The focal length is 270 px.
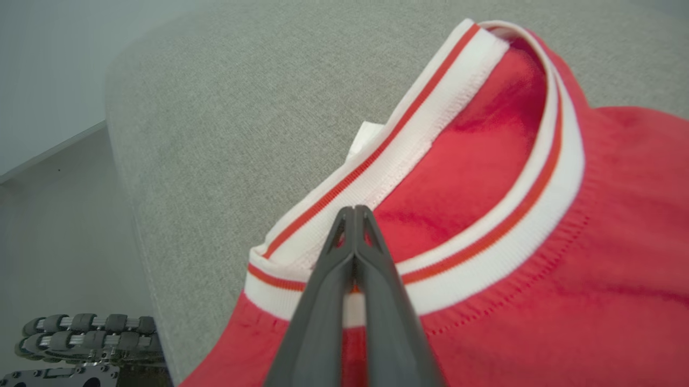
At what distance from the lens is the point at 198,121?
0.649ft

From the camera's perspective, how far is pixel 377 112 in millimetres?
160

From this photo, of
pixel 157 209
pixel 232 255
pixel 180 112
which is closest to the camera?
pixel 232 255

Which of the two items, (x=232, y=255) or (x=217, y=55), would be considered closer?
(x=232, y=255)

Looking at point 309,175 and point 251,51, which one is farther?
point 251,51

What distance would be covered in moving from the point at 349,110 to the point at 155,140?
0.150m

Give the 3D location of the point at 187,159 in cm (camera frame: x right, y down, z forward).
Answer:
(-10.6, -2.3, 18.0)

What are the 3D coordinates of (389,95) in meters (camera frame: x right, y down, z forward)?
(0.028, -0.058, 0.158)

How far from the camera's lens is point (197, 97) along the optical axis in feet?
0.701

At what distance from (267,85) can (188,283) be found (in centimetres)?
14.5

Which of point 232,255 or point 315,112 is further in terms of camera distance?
point 315,112

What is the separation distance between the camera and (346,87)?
17.7 centimetres

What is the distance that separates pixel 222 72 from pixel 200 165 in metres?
0.096

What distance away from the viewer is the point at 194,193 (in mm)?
164

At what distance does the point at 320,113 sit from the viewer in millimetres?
174

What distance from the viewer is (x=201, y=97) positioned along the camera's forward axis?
0.697ft

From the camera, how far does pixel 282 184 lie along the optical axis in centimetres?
15.1

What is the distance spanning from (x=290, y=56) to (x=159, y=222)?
5.85 inches

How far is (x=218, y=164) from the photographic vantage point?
0.171 metres

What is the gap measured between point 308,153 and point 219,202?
5.9 cm

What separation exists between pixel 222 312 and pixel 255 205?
0.183 ft

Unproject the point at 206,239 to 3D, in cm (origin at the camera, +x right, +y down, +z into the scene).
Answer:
(-7.5, 2.6, 14.5)

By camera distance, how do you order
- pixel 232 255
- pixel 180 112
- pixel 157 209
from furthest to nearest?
pixel 180 112 → pixel 157 209 → pixel 232 255
